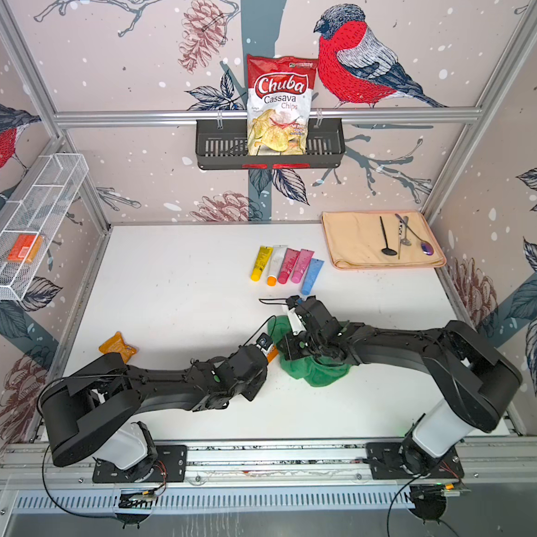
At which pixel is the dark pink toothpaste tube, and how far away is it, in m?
(291, 255), 1.124 m
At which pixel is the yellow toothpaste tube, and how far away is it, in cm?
(264, 254), 112.7 cm
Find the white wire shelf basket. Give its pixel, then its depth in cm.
(56, 182), 91.4 cm
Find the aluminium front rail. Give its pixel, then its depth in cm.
(487, 461), 76.0 cm
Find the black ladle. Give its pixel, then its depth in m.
(387, 251), 1.135 m
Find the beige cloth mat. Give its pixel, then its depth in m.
(356, 239), 1.196 m
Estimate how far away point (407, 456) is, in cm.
66.7
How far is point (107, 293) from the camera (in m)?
1.06
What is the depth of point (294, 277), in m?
1.06
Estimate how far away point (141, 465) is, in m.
0.64
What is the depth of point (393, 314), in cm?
99.7
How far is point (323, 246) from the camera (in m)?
1.17
